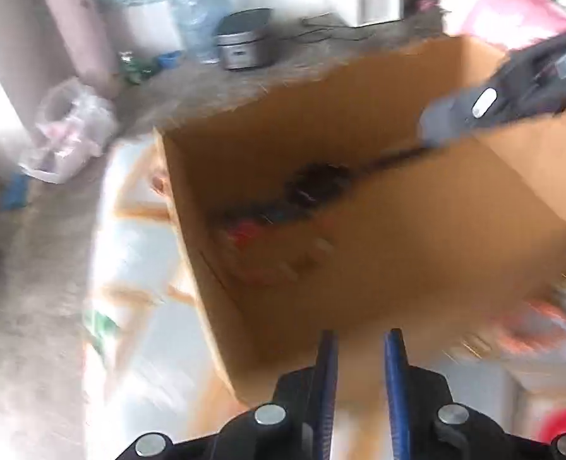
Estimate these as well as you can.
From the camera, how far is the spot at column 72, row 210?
129.6 cm
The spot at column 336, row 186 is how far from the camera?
36.9 cm
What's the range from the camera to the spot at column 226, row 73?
170.3 cm
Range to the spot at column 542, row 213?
29.8 cm
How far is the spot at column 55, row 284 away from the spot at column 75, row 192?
42.4 cm
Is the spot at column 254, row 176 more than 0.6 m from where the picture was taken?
No
